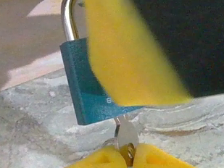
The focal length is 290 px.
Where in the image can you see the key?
[126,136]

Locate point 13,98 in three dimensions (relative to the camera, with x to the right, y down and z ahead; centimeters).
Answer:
(-4.4, 0.6, 13.2)

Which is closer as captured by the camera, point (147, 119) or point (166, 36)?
point (166, 36)

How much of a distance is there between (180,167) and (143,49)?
0.043m

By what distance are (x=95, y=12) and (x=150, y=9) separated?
0.013 meters

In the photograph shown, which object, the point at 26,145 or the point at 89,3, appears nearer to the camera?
the point at 89,3

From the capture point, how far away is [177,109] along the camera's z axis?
0.133 meters

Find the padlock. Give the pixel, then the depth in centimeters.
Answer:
[81, 80], 7.6 centimeters

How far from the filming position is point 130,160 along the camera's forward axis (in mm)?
83

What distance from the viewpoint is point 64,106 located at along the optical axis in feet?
0.431

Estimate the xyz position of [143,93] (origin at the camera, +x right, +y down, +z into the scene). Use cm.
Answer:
(0.5, 0.1, 4.9)

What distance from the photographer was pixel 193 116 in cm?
13.2

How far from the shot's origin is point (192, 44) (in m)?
0.041

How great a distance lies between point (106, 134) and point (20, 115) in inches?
1.53

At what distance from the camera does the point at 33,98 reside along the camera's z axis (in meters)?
0.132

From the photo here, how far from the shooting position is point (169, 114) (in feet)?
0.433

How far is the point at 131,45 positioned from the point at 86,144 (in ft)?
0.274

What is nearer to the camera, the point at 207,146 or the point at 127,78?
the point at 127,78

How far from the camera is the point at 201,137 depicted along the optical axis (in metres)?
0.128
